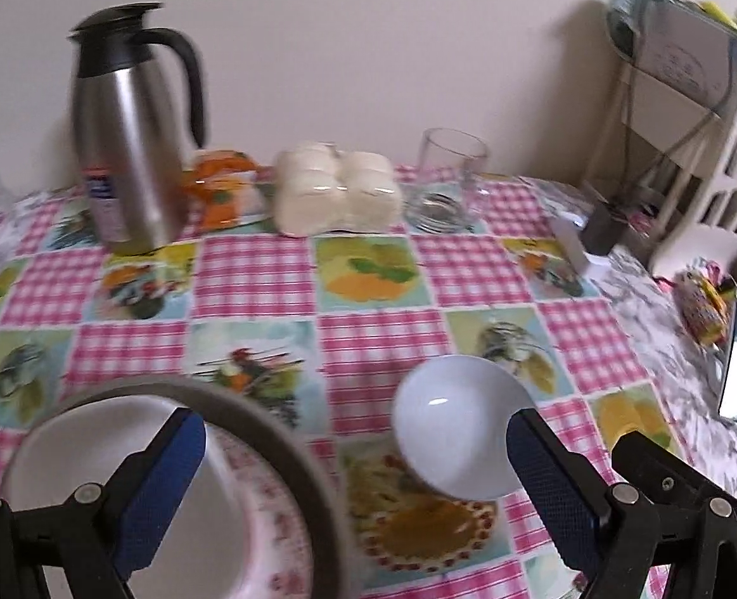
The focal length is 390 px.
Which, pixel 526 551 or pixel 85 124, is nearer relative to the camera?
pixel 526 551

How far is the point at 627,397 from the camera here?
0.339 meters

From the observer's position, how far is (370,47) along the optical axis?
1.526 feet

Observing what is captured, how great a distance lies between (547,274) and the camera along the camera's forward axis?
45.2cm

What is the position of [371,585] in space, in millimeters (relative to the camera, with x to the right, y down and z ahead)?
(4, 189, 208)

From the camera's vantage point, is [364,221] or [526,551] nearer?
[526,551]

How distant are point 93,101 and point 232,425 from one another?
32.1cm

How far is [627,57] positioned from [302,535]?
802mm

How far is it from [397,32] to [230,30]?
23.1 cm

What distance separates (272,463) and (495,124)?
610 millimetres

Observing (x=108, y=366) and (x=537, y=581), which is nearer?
(x=537, y=581)

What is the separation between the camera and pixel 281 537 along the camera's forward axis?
0.190 metres

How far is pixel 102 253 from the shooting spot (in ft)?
1.248

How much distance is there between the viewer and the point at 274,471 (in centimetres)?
20.5

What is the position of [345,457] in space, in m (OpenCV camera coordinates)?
(-0.016, 0.117, 0.271)

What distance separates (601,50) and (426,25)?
0.349 metres

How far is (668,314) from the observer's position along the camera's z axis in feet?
1.468

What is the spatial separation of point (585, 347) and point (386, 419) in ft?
0.796

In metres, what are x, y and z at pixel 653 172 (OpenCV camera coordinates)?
(0.710, -0.315, 0.737)

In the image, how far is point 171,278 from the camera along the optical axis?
36.8 cm

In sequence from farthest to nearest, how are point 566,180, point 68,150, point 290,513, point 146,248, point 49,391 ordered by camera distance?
point 566,180, point 68,150, point 146,248, point 49,391, point 290,513

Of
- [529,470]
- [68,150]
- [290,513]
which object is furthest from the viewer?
[68,150]

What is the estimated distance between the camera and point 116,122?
0.933ft
